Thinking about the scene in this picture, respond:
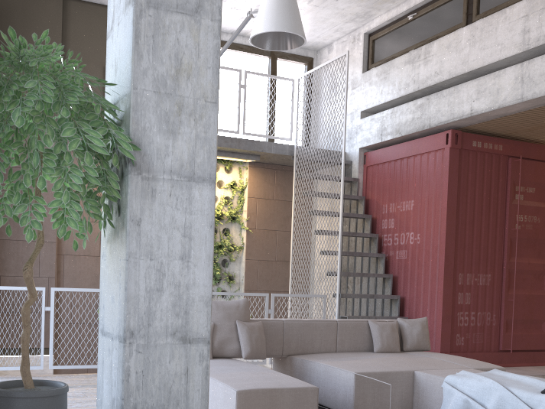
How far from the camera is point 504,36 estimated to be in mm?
8217

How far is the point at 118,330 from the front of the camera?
2.91 m

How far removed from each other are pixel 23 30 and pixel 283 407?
7168 millimetres

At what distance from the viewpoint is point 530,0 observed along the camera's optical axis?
26.1 feet

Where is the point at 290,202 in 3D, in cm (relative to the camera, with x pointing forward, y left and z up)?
(1133, -30, 3)

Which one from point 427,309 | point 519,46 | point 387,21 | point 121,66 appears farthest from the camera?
point 387,21

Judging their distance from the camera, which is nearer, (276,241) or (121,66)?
(121,66)

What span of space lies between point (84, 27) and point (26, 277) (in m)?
7.99

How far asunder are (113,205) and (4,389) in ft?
3.14

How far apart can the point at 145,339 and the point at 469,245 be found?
6939 mm

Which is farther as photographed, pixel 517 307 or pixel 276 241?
pixel 276 241

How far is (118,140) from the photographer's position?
281cm

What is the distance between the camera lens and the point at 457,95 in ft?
28.9

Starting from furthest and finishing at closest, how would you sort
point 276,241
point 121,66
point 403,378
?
point 276,241 > point 403,378 > point 121,66

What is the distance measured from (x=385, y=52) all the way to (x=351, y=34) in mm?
904

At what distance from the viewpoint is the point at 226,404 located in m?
4.54

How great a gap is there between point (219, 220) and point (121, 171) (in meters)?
7.90

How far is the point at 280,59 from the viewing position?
1170 centimetres

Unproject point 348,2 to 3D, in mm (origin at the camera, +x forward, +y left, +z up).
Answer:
(10040, -1060, 2799)

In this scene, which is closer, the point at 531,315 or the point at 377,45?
the point at 531,315

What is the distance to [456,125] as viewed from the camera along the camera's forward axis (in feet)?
29.6

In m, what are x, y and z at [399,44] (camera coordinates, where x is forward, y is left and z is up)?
(10.15, -1.80, 2.25)

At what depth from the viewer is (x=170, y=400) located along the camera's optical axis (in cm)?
288
